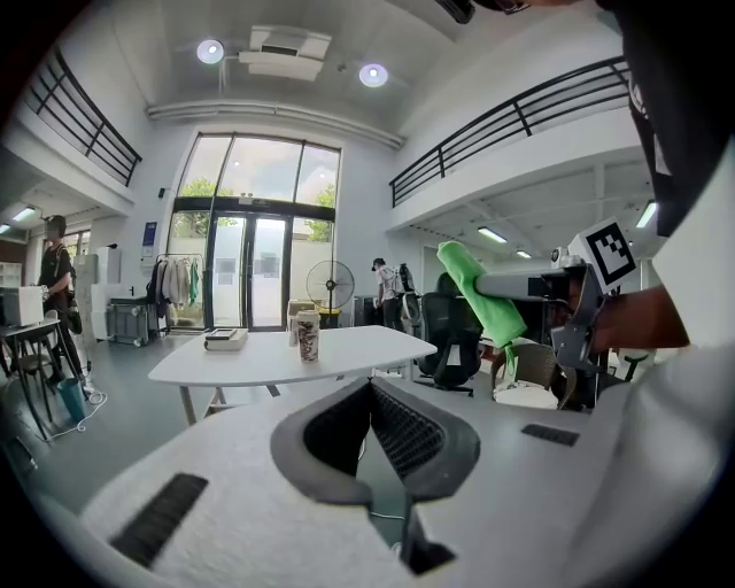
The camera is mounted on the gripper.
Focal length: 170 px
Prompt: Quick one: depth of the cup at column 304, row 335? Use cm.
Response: 59.2 centimeters

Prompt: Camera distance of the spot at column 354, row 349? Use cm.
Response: 77.6 centimeters

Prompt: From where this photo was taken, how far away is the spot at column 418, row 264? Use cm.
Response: 449.6 centimeters

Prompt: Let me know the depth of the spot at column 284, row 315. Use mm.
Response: 3397 millimeters

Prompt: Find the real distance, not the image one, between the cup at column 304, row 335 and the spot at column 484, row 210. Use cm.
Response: 342.1 centimeters

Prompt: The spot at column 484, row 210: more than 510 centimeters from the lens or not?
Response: No

